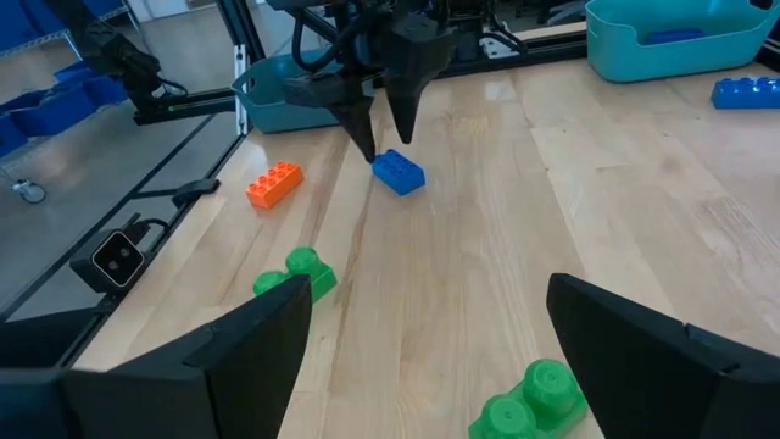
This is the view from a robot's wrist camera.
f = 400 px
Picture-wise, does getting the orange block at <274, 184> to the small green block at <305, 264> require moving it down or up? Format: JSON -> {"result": "down"}
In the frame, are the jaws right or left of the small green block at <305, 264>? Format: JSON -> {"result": "right"}
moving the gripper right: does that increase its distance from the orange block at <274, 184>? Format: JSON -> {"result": true}
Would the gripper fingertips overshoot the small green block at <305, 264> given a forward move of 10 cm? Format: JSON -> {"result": false}
